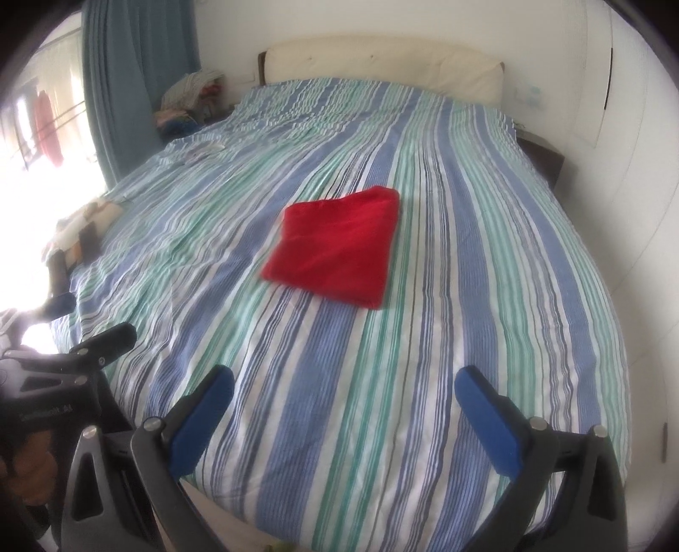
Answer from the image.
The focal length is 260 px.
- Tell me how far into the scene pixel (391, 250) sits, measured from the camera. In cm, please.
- Approx. 42.6 centimetres.
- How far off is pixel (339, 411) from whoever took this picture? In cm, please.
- Approx. 26.9 centimetres.
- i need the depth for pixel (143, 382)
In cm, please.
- Approx. 27.7 centimetres.
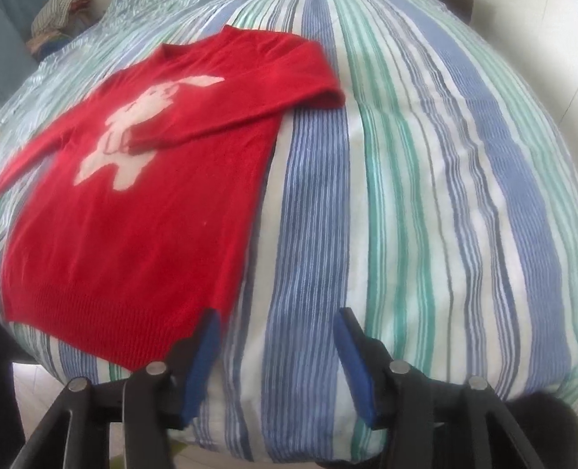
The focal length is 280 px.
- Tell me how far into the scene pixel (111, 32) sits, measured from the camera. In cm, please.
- Approx. 69.8 centimetres.
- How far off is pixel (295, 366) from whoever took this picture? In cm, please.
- Approx. 16.4 centimetres.
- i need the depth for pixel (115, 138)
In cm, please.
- Approx. 28.0 centimetres.
